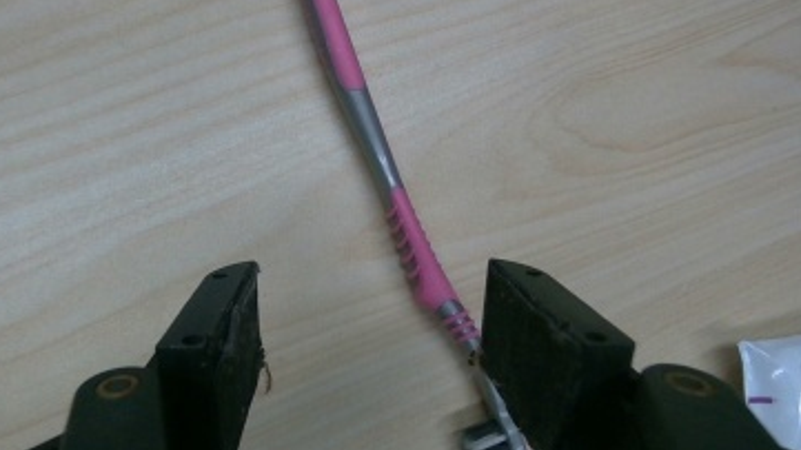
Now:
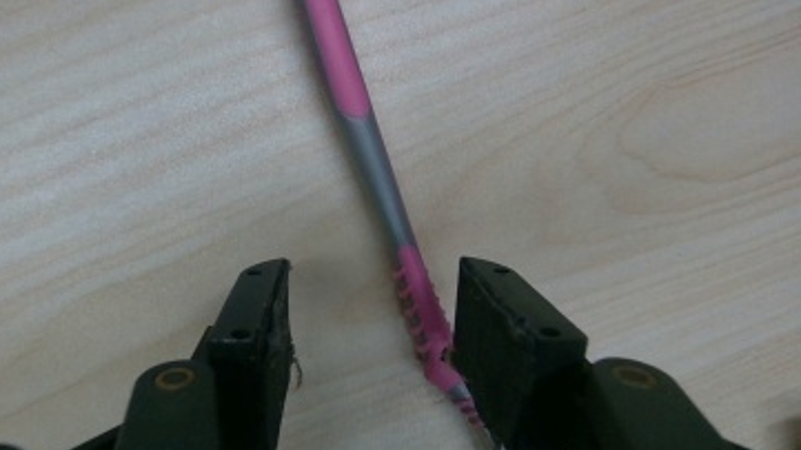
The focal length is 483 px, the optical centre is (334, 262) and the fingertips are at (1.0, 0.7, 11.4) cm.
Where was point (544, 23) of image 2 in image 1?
[493, 31]
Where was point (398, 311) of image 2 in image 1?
[393, 250]
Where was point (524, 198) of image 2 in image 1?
[487, 160]
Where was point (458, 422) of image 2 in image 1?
[448, 345]
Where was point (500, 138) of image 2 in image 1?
[464, 115]
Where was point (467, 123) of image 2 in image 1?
[438, 103]
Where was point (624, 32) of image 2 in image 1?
[552, 39]
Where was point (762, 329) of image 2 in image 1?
[686, 269]
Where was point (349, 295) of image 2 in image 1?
[352, 236]
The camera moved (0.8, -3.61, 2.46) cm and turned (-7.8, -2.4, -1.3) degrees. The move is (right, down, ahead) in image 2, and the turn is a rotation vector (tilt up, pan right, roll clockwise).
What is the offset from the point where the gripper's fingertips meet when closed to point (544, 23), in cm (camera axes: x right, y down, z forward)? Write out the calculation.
Match in image 1: (493, 31)
Lens distortion: small
Corrected for the turn = (493, 31) rotated by (7.8, 2.4, 1.3) degrees = (536, -56)
Shift in y = -56 − 23 = -79 px
Pixels from centre = -56 − 262 = -318 px
Depth = (focal length × move down − pixels from centre × move ahead) / shift = (483 × (-3.61) − (-318) × 2.46) / (-79) = (-1743.63 − (-782.28)) / (-79) = -961.35 / (-79) = 12.2 cm
Right of the camera = (x − centre x) × depth / focal length = (544 − 334) × 12.2 / 483 = 5.3 cm
Down from the camera = (y − centre y) × depth / focal length = (23 − 262) × 12.2 / 483 = -6.0 cm
Offset = (right, down, depth) − fingertips = (5.3, -6.0, 12.2) − (1.0, 0.7, 11.4) = (4.3, -6.7, 0.8) cm
Between the fingers? no
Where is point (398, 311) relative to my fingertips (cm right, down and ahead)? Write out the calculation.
Match in image 1: (393, 250)
Lens distortion: small
Corrected for the turn = (393, 250) rotated by (7.8, 2.4, 1.3) degrees = (416, 185)
Shift in y = 185 − 311 = -126 px
Pixels from centre = 185 − 262 = -77 px
Depth = (focal length × move down − pixels from centre × move ahead) / shift = (483 × (-3.61) − (-77) × 2.46) / (-126) = (-1743.63 − (-189.42)) / (-126) = -1554.21 / (-126) = 12.3 cm
Right of the camera = (x − centre x) × depth / focal length = (398 − 334) × 12.3 / 483 = 1.6 cm
Down from the camera = (y − centre y) × depth / focal length = (311 − 262) × 12.3 / 483 = 1.2 cm
Offset = (right, down, depth) − fingertips = (1.6, 1.2, 12.3) − (1.0, 0.7, 11.4) = (0.6, 0.5, 0.9) cm
Between the fingers? maybe
